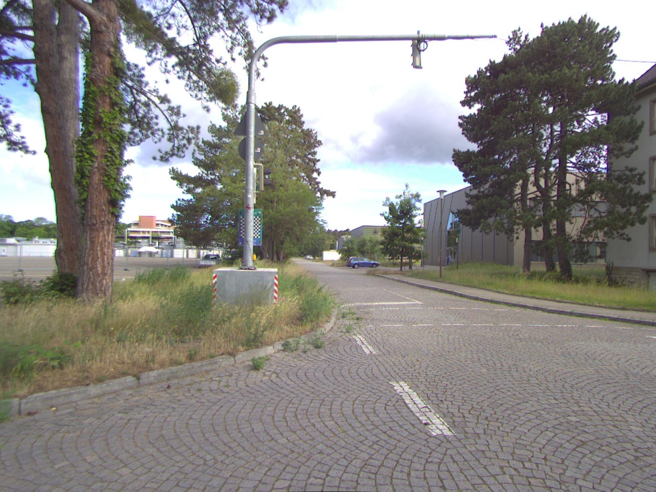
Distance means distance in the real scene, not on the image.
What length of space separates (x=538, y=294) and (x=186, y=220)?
3594 cm

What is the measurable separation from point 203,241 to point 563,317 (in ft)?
129

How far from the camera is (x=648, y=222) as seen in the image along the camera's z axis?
25025mm

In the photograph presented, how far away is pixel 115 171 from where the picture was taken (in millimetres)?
8761

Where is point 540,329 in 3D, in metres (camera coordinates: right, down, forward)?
(4.51, 1.69, 8.51)

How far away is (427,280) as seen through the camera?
2352 cm

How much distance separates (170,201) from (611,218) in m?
38.7

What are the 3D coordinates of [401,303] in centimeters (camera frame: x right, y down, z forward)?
(233, 174, 1275)

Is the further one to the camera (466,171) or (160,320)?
(466,171)

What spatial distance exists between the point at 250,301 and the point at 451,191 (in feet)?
169

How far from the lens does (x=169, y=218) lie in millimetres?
44594

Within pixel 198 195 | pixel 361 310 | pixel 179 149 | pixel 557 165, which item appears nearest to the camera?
pixel 361 310

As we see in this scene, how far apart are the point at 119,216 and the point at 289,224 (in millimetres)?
28737

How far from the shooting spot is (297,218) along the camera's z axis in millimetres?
37095

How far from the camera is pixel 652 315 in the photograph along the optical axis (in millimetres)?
11160

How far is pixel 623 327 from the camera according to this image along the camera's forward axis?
9004 mm

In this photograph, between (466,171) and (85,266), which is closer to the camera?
(85,266)

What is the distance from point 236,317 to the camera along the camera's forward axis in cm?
696

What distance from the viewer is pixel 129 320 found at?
6.67 m

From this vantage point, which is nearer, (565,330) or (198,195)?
(565,330)

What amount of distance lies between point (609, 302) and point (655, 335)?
18.5 ft

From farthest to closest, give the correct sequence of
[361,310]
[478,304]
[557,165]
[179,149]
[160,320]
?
[557,165] > [179,149] > [478,304] > [361,310] > [160,320]

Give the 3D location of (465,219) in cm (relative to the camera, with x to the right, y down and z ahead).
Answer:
(979, -182, 2868)
